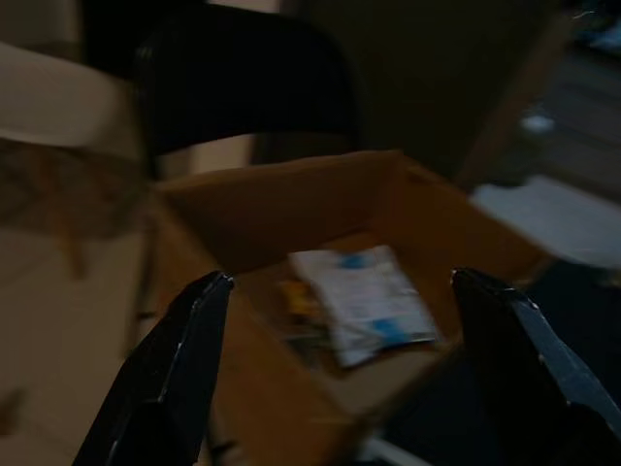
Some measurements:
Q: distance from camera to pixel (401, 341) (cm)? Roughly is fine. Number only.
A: 50
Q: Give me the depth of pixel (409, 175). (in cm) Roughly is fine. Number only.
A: 65
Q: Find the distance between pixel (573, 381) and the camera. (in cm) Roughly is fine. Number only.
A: 7
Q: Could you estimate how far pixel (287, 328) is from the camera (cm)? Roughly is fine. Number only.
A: 49
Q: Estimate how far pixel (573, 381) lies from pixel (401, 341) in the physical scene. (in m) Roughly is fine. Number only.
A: 0.45
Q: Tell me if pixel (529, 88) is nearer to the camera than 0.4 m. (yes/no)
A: no
